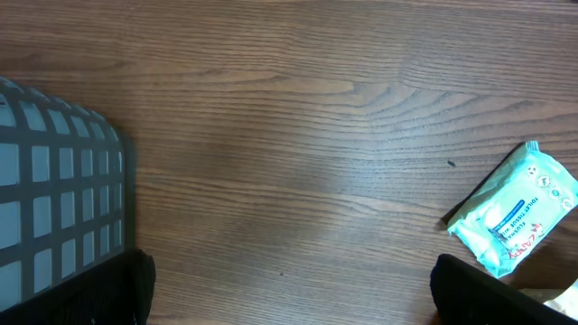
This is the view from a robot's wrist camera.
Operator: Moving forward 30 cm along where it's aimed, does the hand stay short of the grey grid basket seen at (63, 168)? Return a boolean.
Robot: false
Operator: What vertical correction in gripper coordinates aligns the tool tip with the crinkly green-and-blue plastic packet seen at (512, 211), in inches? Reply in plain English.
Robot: For the arm to point straight at the crinkly green-and-blue plastic packet seen at (512, 211), its up/down shift in the tool frame is 3.7 in down.
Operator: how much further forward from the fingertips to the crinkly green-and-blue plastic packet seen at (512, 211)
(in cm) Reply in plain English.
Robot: Depth-wise, along the approach, the crinkly green-and-blue plastic packet seen at (512, 211) lies in front of the fingers by 16.1 cm.
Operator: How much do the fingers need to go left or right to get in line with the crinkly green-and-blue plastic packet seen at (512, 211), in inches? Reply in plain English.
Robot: The side offset from the fingertips to the crinkly green-and-blue plastic packet seen at (512, 211) works out to 8.5 in right.
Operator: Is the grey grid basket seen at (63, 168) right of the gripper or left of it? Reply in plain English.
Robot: With the gripper as reference, the grey grid basket seen at (63, 168) sits to the left.
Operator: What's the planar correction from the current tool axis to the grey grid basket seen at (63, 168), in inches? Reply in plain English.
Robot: The in-plane displacement from the gripper axis to the grey grid basket seen at (63, 168) amounts to 6.5 in left and 1.0 in down.
